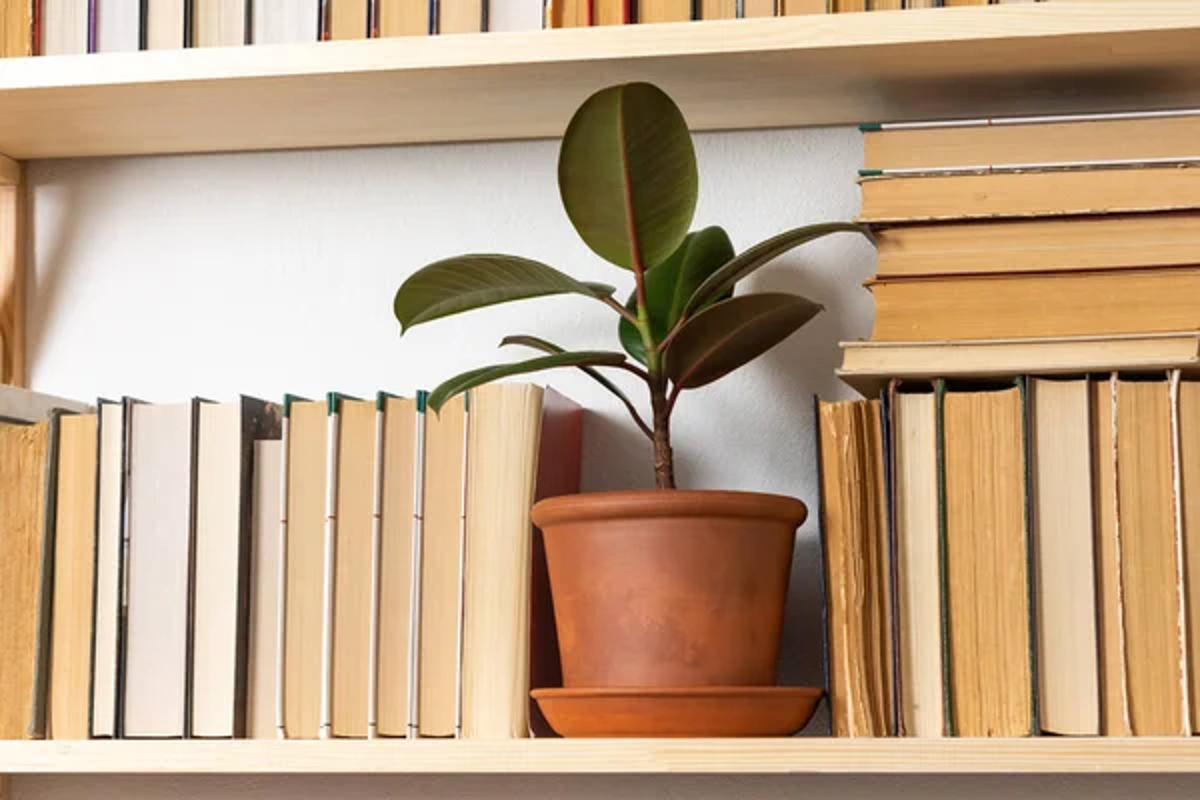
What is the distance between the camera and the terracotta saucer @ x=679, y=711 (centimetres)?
156.6 centimetres
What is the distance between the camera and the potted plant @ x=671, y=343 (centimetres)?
163.2 centimetres
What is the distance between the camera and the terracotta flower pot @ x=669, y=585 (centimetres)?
157.8 centimetres
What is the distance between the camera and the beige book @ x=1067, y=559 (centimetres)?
156.8 centimetres
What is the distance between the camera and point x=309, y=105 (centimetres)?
176.8 centimetres
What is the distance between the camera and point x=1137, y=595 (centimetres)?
155.6 centimetres
